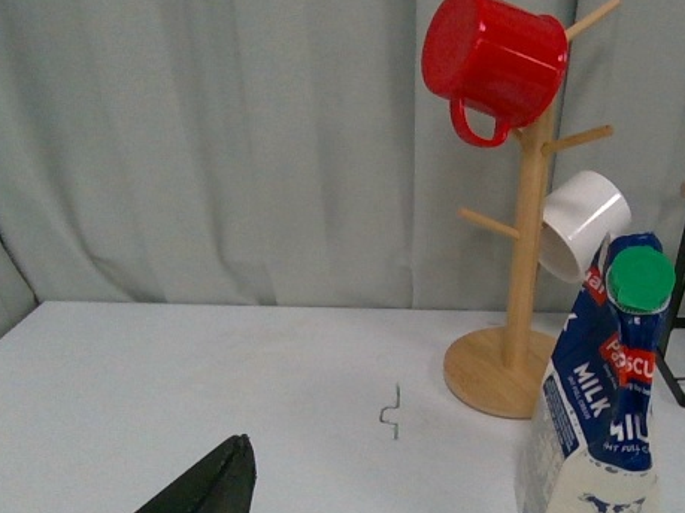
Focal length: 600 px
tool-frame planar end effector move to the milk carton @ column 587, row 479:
2.9 inches right; 6.4 inches down
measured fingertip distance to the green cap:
8.0 inches
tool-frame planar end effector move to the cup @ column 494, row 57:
1.1 inches right; 1.0 inches up
